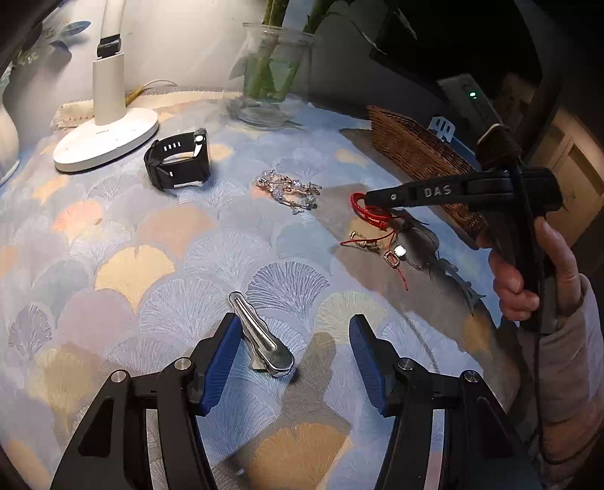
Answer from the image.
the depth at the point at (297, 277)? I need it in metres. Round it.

0.16 m.

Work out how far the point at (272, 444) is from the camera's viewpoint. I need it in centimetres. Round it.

9 cm.

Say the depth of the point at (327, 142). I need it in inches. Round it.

12 in.

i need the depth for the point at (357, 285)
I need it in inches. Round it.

7 in.

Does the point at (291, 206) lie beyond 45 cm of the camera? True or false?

False.

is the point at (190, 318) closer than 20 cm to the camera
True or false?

True.

